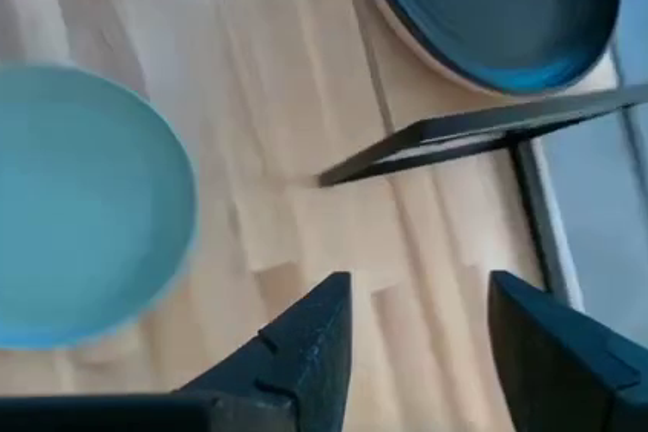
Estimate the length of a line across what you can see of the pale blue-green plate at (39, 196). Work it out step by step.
Actual size ≈ 18.6 cm
Edge pixels: (38, 66), (38, 348)
Apparent size = 348 - 66 = 282 px
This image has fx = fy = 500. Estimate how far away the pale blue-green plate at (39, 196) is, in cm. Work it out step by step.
Depth = focal length × actual size / apparent size = 500 × 18.6 / 282 = 33.0 cm
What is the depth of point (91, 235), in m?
0.34
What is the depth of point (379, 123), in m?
0.45
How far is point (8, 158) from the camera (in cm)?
32.8
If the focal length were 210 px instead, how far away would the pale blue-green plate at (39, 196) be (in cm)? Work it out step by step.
Depth = focal length × actual size / apparent size = 210 × 18.6 / 282 = 13.9 cm
